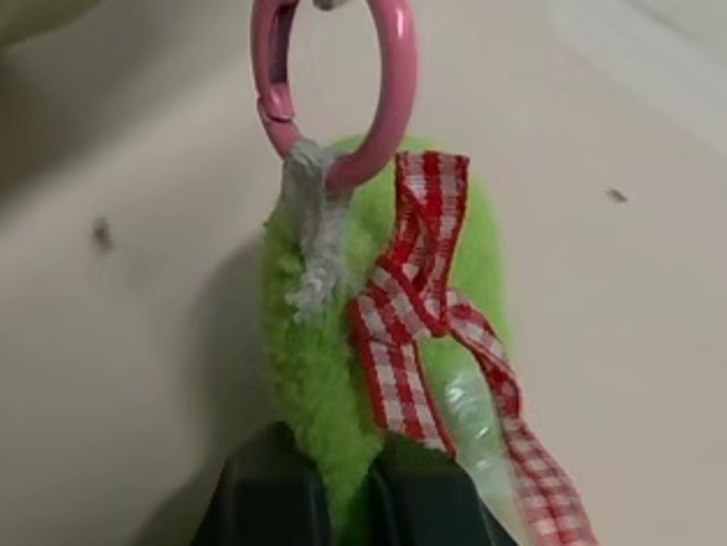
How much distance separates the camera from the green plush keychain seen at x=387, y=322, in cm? I'd estimate 9.6 cm.
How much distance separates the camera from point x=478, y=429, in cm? I'd estimate 10.1 cm.
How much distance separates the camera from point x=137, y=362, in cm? I'd estimate 11.2 cm.
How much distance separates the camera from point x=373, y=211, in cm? I'd estimate 10.7 cm.
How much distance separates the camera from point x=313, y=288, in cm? I'd estimate 9.4 cm.
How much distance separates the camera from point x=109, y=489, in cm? I'd estimate 9.9 cm.
